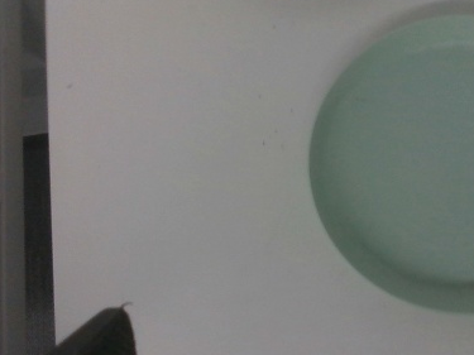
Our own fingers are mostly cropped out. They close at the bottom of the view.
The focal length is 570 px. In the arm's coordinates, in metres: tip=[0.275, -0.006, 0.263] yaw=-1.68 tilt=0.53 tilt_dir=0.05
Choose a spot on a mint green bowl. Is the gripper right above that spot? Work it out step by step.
Mint green bowl: pixel (467, 161)
Going straight down, the gripper lands at: (339, 308)
Error right in the picture ≈ 0.086 m
Error up in the picture ≈ 0.091 m
Picture right, in the arm's axes = (cos(yaw), sin(yaw)) = (cos(-1.68), sin(-1.68)) = (-0.109, -0.994)
Picture up, in the arm's axes = (-sin(yaw), cos(yaw)) = (0.994, -0.109)
Move = error right · picture right + error up · picture up = 0.086 · (-0.109, -0.994) + 0.091 · (0.994, -0.109) = (0.081, -0.095) m
Target = tip + move = (0.275, -0.006) + (0.081, -0.095) = (0.356, -0.101) m
Distance to move = √(0.081² + (-0.095)²) = 0.125 m
Lined up (within 0.02 m)? 0.125 ≥ 0.02, so no
